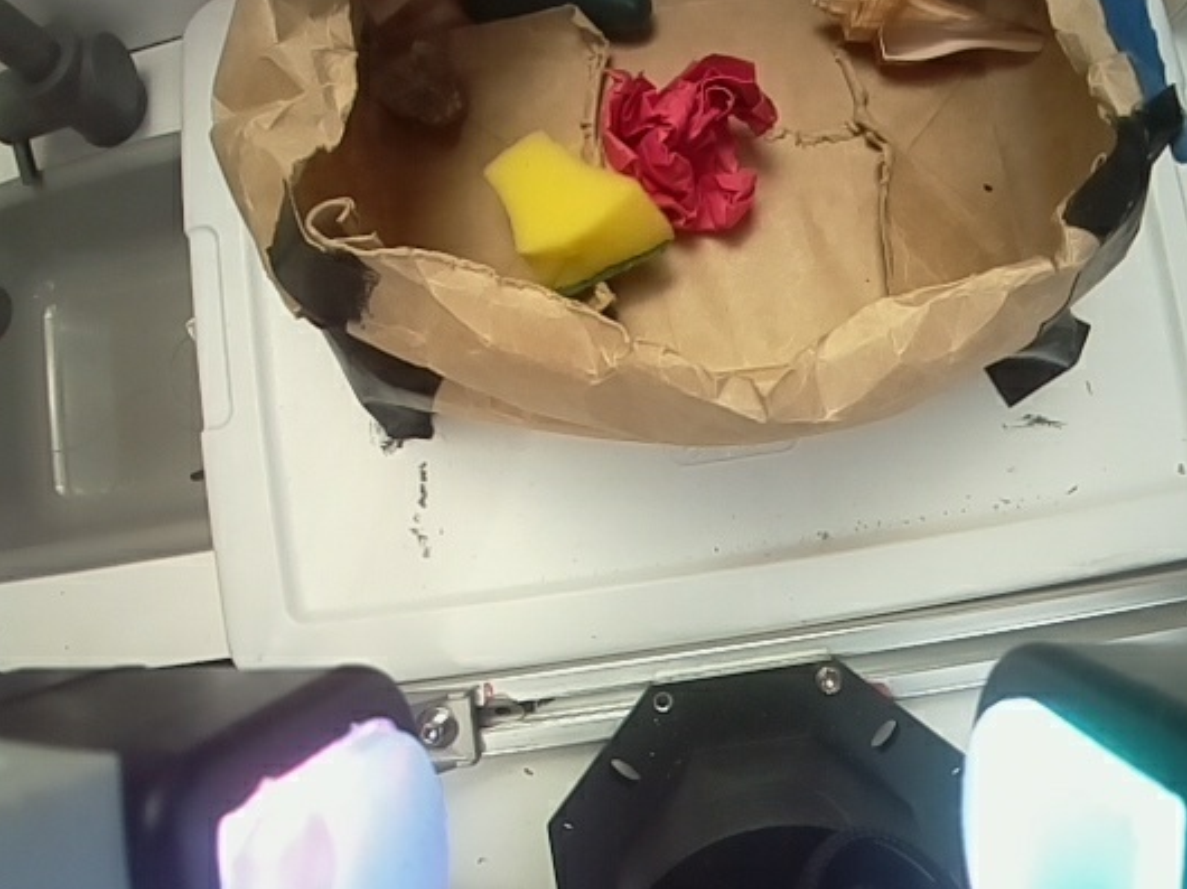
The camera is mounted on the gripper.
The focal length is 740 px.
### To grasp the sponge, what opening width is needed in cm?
4.1

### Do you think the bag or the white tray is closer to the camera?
bag

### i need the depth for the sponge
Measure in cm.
24.1

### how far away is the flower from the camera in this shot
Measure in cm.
24.5

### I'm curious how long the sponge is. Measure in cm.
5.9

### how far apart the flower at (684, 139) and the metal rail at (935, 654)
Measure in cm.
20.7

